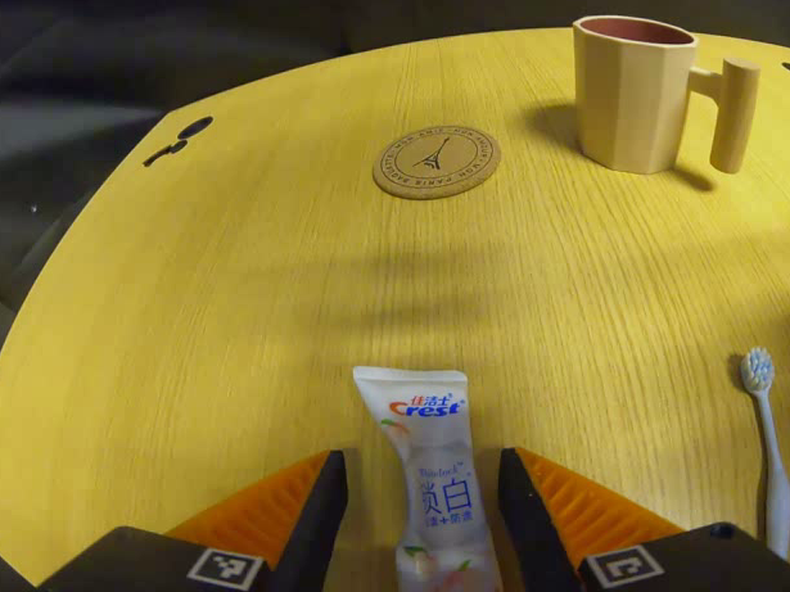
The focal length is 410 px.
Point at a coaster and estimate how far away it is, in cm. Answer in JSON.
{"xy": [437, 162], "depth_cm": 28.2}
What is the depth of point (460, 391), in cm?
16.2
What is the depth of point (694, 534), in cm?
6.5
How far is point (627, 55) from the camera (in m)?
0.17
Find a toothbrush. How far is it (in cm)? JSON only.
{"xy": [757, 365], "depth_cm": 14.2}
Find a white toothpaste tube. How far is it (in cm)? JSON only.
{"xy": [419, 406], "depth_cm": 15.4}
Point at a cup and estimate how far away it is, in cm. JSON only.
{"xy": [642, 76], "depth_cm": 18.1}
